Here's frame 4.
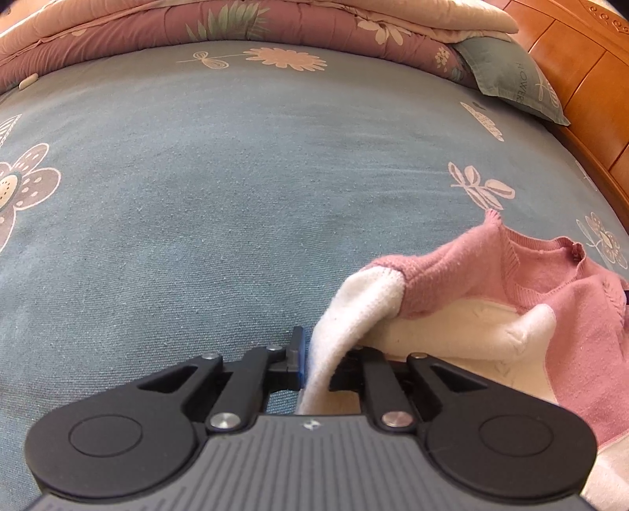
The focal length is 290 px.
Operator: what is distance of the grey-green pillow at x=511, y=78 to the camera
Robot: The grey-green pillow at x=511, y=78 sits about 19.9 in away.
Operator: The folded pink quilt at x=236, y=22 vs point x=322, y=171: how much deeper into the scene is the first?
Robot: My estimate is 7.3 in.
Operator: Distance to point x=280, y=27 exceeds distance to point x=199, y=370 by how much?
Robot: 14.8 in, approximately.
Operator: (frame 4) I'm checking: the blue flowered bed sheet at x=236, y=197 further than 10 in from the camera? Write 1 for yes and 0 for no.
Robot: 0
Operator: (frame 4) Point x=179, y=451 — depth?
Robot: It's 1.9 in away.
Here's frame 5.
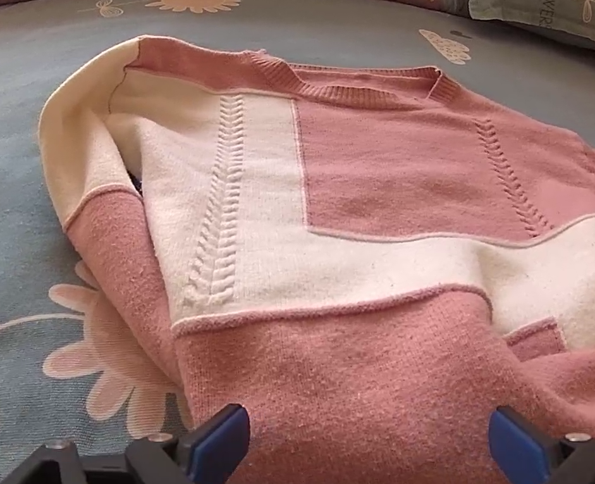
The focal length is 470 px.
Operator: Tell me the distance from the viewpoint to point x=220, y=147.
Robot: The depth is 14.0 in.
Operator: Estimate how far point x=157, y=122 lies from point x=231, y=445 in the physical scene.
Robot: It comes to 11.6 in.
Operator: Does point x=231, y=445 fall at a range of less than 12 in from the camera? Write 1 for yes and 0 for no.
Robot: 1
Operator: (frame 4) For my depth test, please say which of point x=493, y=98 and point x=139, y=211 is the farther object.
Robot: Point x=493, y=98 sits farther back.
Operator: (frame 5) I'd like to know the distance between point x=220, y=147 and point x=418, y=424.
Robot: Roughly 10.4 in in a straight line.
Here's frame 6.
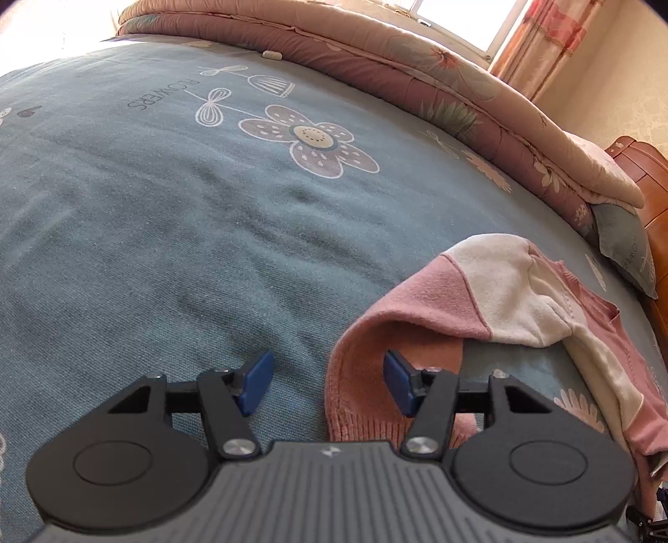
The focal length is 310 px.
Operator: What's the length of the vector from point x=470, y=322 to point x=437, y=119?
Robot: It's about 26.4 in.
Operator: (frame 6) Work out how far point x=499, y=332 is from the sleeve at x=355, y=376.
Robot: It comes to 5.7 in.
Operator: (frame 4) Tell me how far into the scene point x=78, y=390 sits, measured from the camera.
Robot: Roughly 4.3 in from the viewpoint.
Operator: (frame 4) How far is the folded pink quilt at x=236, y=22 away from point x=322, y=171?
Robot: They're about 19.0 in apart.
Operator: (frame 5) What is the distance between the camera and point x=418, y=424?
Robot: That's 6.1 in.
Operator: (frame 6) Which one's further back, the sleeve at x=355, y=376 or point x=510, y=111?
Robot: Probably point x=510, y=111.
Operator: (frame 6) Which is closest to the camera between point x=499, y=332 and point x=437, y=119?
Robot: Point x=499, y=332 is closer.
